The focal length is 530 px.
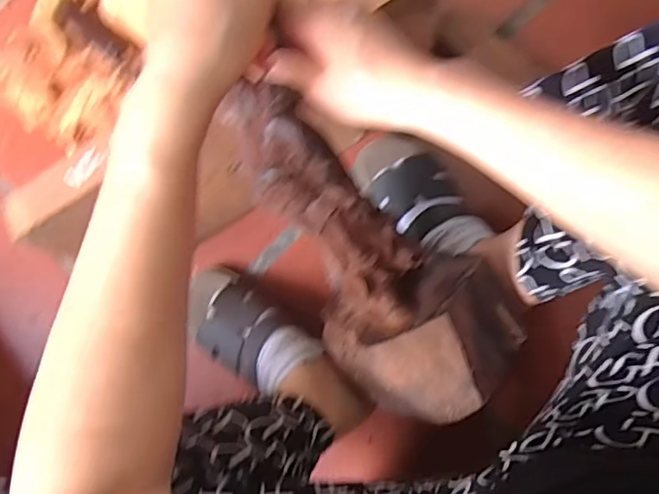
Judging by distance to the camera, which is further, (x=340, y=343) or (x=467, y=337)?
(x=340, y=343)

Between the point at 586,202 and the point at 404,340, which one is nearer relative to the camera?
the point at 586,202

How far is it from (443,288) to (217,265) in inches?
11.72

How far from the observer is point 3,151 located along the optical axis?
2.342 ft

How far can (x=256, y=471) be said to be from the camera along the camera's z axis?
43.9cm

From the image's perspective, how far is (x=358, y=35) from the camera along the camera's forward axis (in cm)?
30.8

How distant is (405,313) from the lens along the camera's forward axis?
0.448m

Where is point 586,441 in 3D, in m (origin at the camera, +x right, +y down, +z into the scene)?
(0.180, 0.136, 0.374)

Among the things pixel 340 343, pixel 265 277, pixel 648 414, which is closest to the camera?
pixel 648 414

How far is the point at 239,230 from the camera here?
0.648 m

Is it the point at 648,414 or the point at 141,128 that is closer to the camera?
the point at 141,128

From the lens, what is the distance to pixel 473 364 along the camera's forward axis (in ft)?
1.462

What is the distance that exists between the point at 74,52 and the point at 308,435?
0.445m

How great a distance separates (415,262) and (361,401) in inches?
6.42

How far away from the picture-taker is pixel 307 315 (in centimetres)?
57.7

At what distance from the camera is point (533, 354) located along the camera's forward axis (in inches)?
23.32

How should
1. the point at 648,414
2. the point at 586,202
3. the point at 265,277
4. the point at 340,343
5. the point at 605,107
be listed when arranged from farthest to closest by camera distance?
the point at 265,277 > the point at 340,343 > the point at 605,107 > the point at 648,414 > the point at 586,202

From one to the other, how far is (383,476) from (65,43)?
583mm

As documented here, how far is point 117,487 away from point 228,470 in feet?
0.657

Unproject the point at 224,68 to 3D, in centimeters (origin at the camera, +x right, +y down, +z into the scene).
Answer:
(-5.2, -8.8, 26.4)

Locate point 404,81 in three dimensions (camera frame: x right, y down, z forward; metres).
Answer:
(0.042, -0.092, 0.296)

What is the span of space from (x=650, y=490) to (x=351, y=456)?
331 mm

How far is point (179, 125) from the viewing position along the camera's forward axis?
0.813 feet
